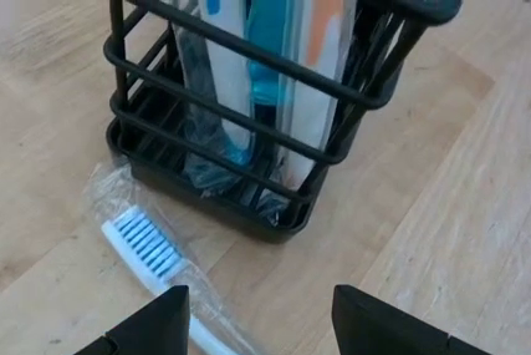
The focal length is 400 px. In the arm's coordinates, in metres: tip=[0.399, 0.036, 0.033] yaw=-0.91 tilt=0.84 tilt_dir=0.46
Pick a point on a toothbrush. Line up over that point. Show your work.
Toothbrush: pixel (148, 253)
Where the gripper would land: (228, 328)
Offset right in the image ≈ -0.031 m
Offset up in the image ≈ 0.023 m
Image right, in the arm's axes = (cos(yaw), sin(yaw)) = (cos(-0.91), sin(-0.91)) = (0.614, -0.790)
Image up, in the arm's axes = (-sin(yaw), cos(yaw)) = (0.790, 0.614)
Move = offset right × image right + offset up × image up = -0.031 × (0.614, -0.790) + 0.023 × (0.790, 0.614) = (-0.001, 0.039) m
Target = tip + move = (0.399, 0.036) + (-0.001, 0.039) = (0.398, 0.075) m
Length of the move = √((-0.001)² + 0.039²) = 0.039 m
Lined up before moving (within 0.02 m)? 0.039 ≥ 0.02, so no
